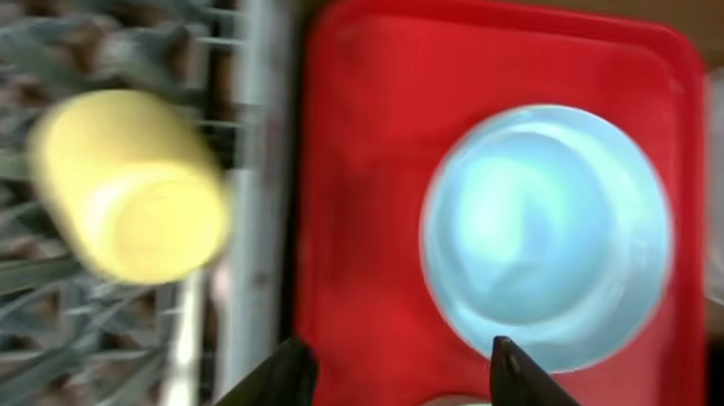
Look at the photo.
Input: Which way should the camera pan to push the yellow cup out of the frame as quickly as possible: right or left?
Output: right
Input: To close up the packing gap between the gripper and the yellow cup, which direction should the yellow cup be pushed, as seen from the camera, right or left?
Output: right
